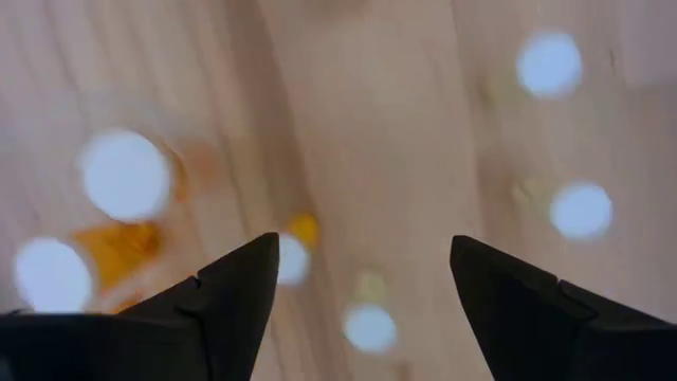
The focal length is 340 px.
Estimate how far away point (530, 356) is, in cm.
7.1
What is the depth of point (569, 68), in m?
0.149
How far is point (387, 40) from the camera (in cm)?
21.0
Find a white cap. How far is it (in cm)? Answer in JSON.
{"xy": [125, 167], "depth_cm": 16.1}
